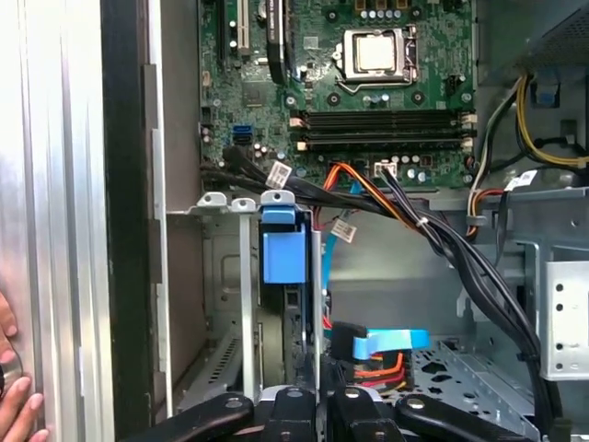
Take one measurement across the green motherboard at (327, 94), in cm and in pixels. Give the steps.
Real span ≈ 24.4 cm
Endpoints: (202, 94), (473, 94)
Span in pixels = 473 − 202 = 271 px
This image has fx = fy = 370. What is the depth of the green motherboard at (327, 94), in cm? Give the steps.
Distance from the camera = focal length × real span / span in pixels = 370 × 24.4 / 271 = 33.3 cm
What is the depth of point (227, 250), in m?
0.344
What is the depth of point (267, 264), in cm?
18.9
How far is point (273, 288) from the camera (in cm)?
19.4
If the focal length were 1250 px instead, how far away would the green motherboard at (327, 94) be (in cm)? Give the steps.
Distance from the camera = focal length × real span / span in pixels = 1250 × 24.4 / 271 = 112.5 cm
